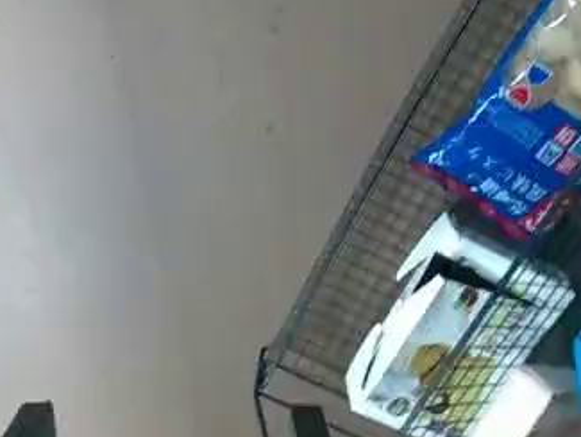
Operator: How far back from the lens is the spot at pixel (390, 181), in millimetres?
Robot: 534 millimetres
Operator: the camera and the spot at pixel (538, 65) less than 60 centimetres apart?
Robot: Yes
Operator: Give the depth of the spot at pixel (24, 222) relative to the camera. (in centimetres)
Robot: 56.2 centimetres
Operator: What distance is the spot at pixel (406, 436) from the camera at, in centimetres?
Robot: 59.0 centimetres
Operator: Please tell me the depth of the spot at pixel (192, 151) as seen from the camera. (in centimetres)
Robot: 53.5 centimetres
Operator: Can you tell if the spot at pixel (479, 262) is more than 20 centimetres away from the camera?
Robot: Yes
